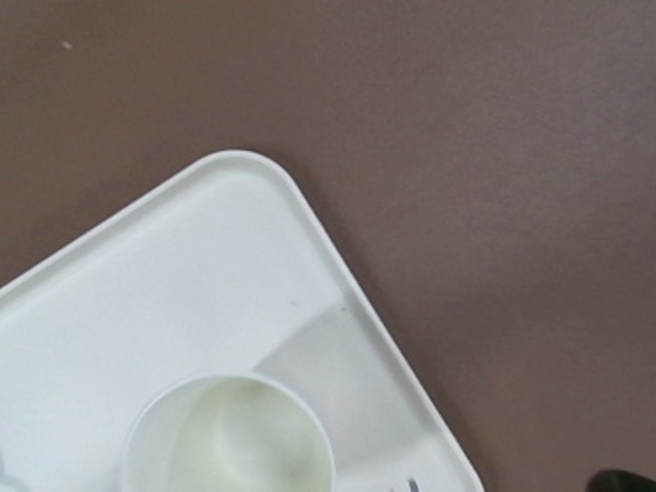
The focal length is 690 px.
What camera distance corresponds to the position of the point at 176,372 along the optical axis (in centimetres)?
32.6

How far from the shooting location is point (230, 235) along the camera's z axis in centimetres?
32.7

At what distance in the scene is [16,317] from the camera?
0.336 m

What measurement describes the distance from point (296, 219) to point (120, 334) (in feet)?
0.329

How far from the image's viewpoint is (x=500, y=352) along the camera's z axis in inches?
12.40

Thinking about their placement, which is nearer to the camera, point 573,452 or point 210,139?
point 573,452

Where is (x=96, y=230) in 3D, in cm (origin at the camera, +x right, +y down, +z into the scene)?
(-10.7, -0.7, 32.7)

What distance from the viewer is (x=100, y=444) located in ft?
1.074

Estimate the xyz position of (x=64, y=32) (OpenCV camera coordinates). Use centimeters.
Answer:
(-12.7, -10.3, 34.8)

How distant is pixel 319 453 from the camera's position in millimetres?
316

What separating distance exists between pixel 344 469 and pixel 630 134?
8.12 inches

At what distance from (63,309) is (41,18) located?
0.468 feet

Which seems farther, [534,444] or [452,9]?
[452,9]

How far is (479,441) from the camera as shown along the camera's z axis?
31.2 centimetres

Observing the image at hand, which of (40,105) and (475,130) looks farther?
(40,105)

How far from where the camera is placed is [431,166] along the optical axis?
0.326 metres

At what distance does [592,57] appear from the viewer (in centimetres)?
32.2

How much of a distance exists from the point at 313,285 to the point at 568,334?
0.396 feet

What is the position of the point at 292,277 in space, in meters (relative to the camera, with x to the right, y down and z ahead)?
(-0.016, 0.015, 0.323)

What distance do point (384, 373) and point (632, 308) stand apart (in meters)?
0.119

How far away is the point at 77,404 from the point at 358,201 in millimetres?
165
